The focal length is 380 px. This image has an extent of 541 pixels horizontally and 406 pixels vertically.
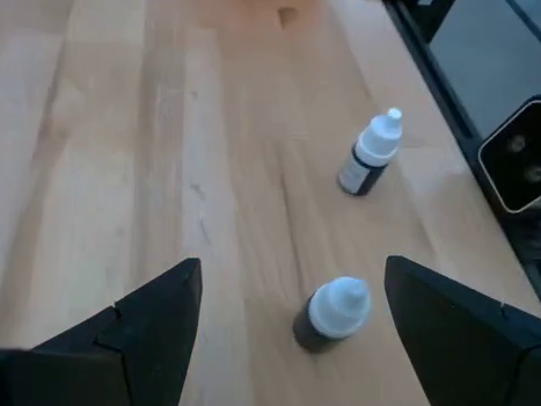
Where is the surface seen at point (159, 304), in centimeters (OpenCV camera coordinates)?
(-2.2, 2.0, 7.5)

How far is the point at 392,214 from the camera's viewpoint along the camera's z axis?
0.631ft

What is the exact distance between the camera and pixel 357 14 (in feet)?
0.961

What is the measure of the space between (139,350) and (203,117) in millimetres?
161

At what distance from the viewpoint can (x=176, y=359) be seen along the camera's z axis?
83 millimetres

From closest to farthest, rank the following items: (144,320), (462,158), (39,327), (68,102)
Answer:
(144,320) < (39,327) < (68,102) < (462,158)

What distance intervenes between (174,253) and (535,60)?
2.368m

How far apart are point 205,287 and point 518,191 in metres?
0.157

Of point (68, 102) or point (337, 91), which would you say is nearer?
point (68, 102)

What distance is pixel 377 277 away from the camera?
17.1cm

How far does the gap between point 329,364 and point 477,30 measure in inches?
92.67

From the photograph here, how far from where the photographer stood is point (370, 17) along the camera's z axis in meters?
0.292

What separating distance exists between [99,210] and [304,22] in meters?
0.201

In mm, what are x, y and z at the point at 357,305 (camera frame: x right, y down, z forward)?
(27, 32, 117)

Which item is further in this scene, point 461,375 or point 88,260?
point 88,260

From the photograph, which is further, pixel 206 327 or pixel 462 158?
pixel 462 158

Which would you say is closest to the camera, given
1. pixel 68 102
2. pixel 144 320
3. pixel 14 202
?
pixel 144 320

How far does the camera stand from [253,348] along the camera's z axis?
0.145 metres

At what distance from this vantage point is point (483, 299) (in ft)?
0.256

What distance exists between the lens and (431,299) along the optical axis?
84 millimetres

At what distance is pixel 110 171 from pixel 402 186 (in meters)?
0.150

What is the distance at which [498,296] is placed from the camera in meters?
0.176

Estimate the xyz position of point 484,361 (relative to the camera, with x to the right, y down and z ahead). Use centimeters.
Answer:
(3.8, 2.8, 6.8)
